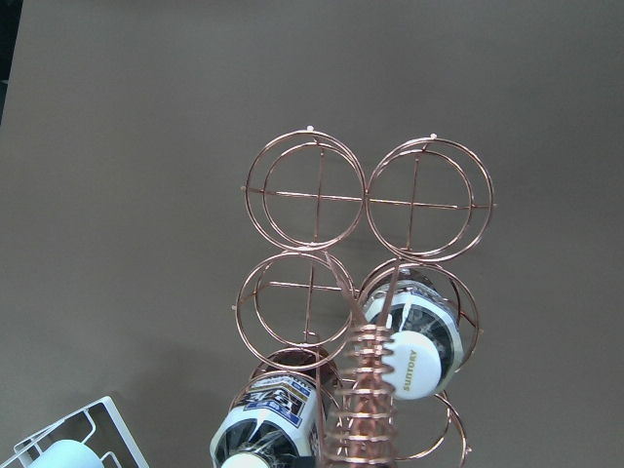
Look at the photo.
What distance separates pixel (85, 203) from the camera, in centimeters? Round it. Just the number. 52
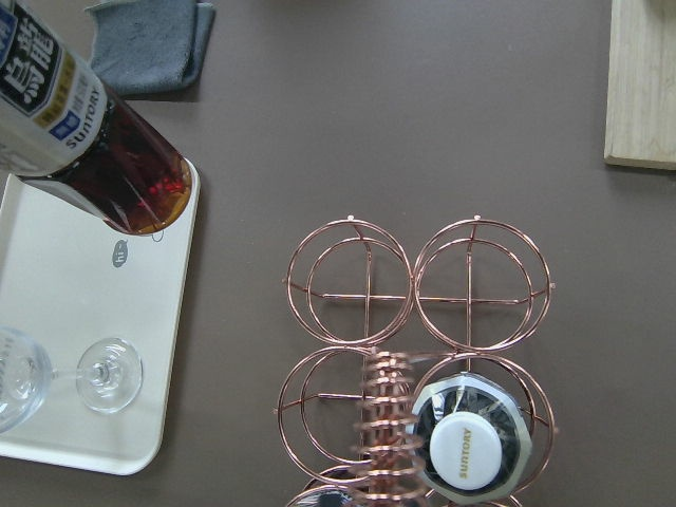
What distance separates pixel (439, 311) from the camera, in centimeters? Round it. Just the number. 43
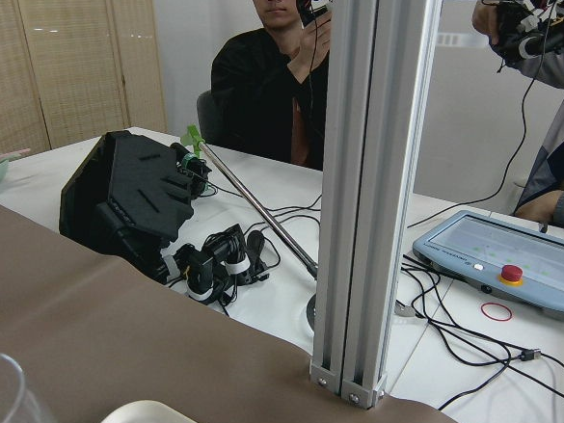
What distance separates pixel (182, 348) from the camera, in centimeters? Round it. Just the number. 47
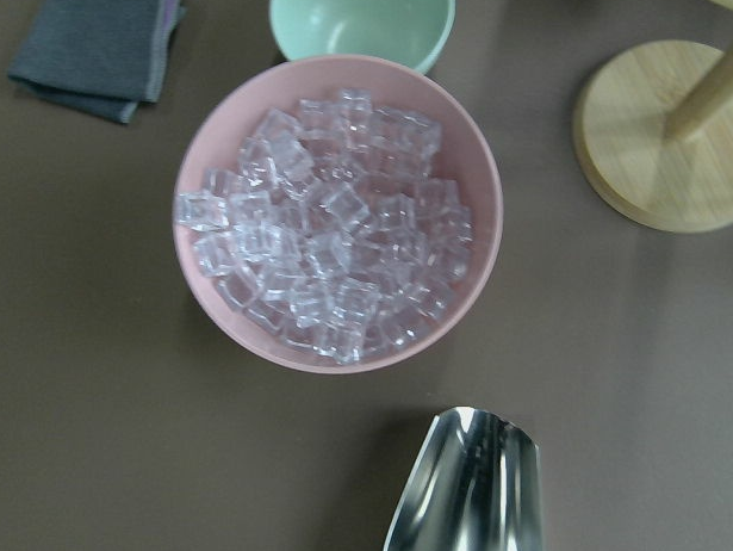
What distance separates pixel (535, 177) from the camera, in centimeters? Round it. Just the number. 43
